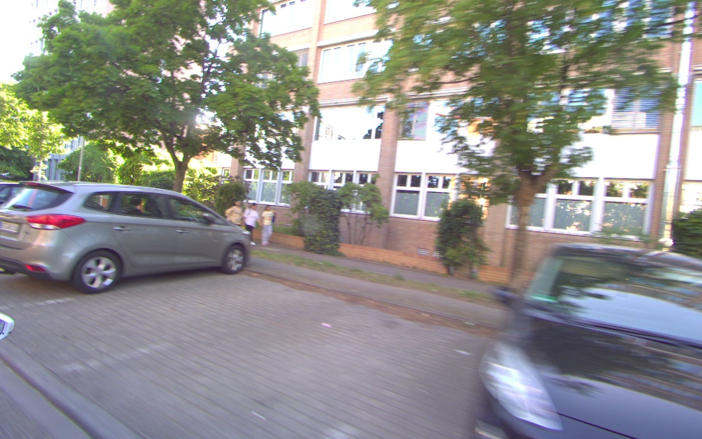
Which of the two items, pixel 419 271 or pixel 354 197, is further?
pixel 354 197

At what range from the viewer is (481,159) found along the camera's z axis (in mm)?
7043

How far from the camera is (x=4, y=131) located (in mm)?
23579

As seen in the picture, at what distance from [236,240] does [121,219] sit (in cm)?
243

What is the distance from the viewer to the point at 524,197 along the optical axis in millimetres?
7297

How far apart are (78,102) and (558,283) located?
35.3ft

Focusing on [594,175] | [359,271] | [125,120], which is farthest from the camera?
[594,175]

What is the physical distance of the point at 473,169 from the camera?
7.57 m

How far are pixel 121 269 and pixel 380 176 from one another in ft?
45.1

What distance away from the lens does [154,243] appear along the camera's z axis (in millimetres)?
6004

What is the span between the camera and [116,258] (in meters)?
5.64

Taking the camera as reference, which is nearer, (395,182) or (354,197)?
(354,197)

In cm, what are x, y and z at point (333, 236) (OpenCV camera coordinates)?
(-70, 28, 1373)

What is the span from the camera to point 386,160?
1795 centimetres

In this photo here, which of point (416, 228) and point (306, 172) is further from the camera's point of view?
point (306, 172)

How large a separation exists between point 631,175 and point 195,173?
28763 millimetres

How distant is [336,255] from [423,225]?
5592 millimetres

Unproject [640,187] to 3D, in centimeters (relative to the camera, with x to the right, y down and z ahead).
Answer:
(1168, -162, 1463)

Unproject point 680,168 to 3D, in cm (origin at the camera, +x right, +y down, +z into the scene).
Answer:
(1106, -199, 1218)

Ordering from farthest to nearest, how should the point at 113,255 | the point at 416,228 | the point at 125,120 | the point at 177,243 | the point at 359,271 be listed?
the point at 416,228, the point at 125,120, the point at 359,271, the point at 177,243, the point at 113,255

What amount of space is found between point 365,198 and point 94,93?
953cm

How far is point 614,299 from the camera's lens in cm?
397

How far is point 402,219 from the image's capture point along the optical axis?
17799 mm
